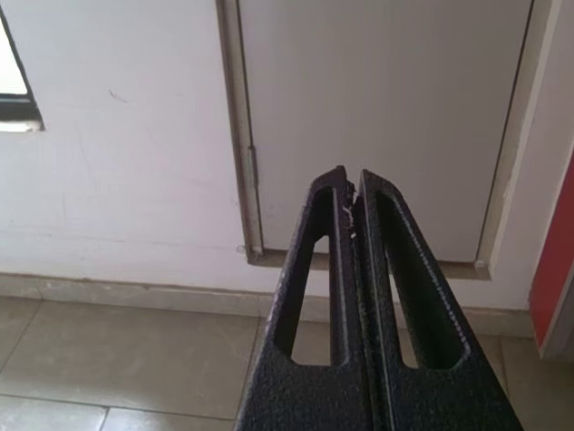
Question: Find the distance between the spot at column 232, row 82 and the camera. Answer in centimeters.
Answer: 115.9 cm

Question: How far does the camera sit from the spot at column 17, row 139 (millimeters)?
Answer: 1303 mm

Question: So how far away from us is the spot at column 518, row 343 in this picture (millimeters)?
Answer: 1430 mm

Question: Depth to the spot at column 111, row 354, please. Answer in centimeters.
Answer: 147.3 cm

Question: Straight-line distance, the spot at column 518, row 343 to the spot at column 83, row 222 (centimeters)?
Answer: 108.7 cm

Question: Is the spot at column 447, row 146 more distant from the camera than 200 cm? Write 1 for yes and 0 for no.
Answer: 0

